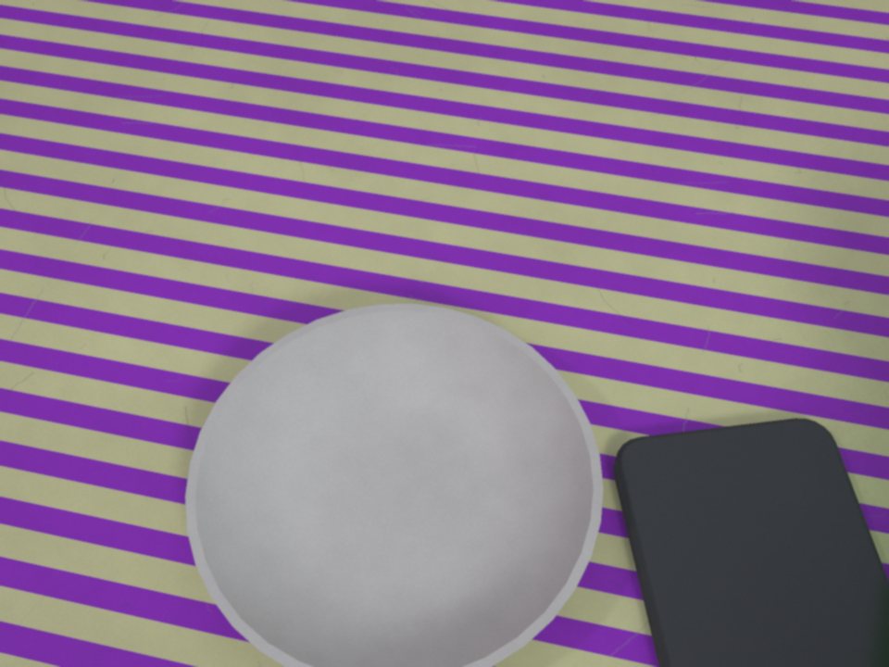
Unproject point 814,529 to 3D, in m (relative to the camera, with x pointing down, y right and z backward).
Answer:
(0.061, 0.115, -0.300)

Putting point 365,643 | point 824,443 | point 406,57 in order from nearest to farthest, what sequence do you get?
point 365,643, point 824,443, point 406,57

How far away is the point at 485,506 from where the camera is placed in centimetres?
31.1

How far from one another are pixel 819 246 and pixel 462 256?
0.137 meters

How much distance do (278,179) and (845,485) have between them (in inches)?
9.46

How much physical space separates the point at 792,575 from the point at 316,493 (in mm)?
150

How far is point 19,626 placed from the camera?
0.296m

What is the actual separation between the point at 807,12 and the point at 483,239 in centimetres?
19.8

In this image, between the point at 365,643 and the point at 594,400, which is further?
the point at 594,400

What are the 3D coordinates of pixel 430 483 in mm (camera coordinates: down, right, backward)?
(49, -5, -315)

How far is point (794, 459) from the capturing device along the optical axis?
0.313 m

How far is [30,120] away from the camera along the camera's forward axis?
0.411m

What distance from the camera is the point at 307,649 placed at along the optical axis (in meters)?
0.273

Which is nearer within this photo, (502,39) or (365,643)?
(365,643)

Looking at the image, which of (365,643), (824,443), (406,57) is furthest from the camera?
(406,57)

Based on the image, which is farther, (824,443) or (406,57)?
(406,57)

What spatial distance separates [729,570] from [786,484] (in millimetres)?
36

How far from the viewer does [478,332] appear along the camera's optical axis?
32.4 centimetres

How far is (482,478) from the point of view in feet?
1.036

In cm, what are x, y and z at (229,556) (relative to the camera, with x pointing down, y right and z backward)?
(6.7, -6.5, -29.0)

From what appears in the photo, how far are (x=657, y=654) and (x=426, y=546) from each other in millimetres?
77

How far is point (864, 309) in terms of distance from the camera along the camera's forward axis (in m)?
0.354

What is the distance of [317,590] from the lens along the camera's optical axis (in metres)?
0.295
